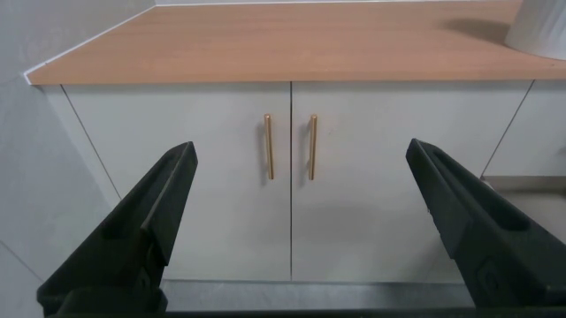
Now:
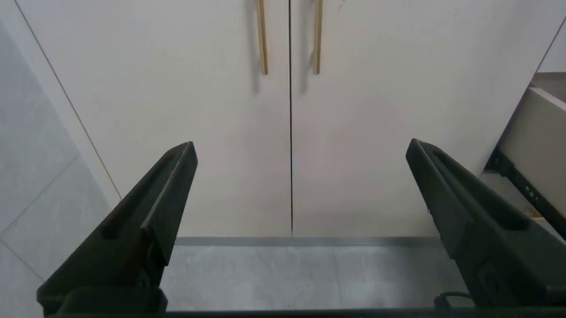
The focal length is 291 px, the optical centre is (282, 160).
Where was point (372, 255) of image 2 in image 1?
[361, 293]
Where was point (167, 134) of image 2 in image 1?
[191, 209]
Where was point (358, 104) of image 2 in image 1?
[345, 193]
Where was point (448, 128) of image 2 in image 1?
[418, 209]
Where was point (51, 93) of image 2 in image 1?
[100, 182]
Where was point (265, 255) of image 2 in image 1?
[268, 292]
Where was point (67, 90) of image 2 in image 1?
[113, 180]
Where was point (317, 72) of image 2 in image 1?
[311, 178]
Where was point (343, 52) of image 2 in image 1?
[332, 161]
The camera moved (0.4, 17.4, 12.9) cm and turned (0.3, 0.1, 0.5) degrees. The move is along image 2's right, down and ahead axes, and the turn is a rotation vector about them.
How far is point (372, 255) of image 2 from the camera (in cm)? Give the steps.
In image 1: (361, 293)
Lens distortion: small
Without the rotation = (361, 293) rotated by (-0.3, -0.1, -0.5) degrees = (362, 294)
Parallax in y = 294 - 255 = 39 px
Pixels from centre = 294 - 160 = 134 px
Depth = (focal length · move down - pixels from centre · move ahead) / parallax = (291 · 17.4 - 134 · 12.9) / 39 = (5063.4 - 1728.6) / 39 = 3334.8 / 39 = 85.5 cm
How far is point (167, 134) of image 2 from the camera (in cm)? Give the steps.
In image 1: (191, 209)
Lens distortion: small
Without the rotation = (191, 209) rotated by (-0.3, -0.1, -0.5) degrees = (191, 211)
Parallax in y = 211 - 134 = 77 px
Pixels from centre = 211 - 160 = 51 px
Depth = (focal length · move down - pixels from centre · move ahead) / parallax = (291 · 17.4 - 51 · 12.9) / 77 = (5063.4 - 657.9) / 77 = 4405.5 / 77 = 57.2 cm
